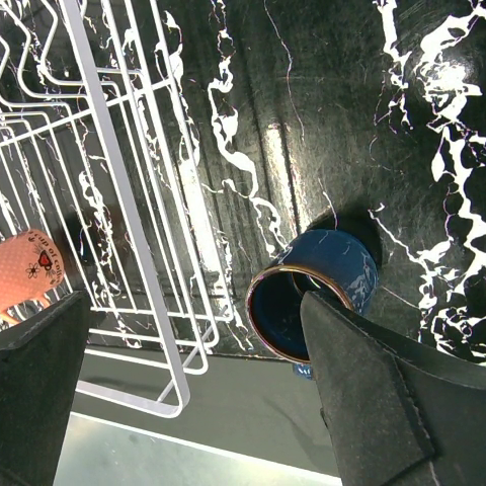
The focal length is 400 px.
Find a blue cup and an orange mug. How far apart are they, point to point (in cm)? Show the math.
Blue cup: pixel (329, 262), depth ~ 21.8 cm
Orange mug: pixel (23, 267), depth ~ 38.5 cm
Difference in the image plane ~ 24.3 cm
Depth difference = 38.5 - 21.8 = 16.7 cm
Distance = sqrt(difference in the image plane**2 + depth difference**2) = sqrt(24.3**2 + 16.7**2) = 29.5 cm
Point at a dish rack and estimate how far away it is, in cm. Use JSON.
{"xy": [31, 136], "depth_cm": 41.4}
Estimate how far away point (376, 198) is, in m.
0.253
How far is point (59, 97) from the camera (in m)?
0.364
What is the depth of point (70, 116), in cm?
37.2
